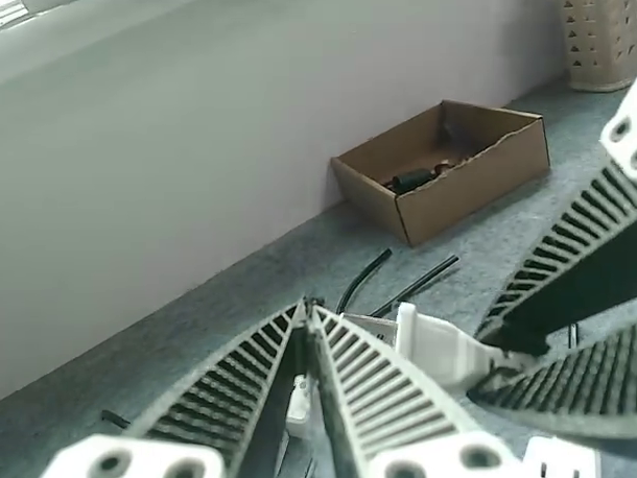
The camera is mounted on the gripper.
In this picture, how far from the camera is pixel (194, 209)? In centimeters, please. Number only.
46.6
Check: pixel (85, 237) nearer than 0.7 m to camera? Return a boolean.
True
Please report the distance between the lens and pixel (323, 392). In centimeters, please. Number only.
10.0
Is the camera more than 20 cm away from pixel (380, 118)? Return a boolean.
True
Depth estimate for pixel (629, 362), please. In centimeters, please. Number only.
8.1
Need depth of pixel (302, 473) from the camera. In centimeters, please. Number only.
25.7
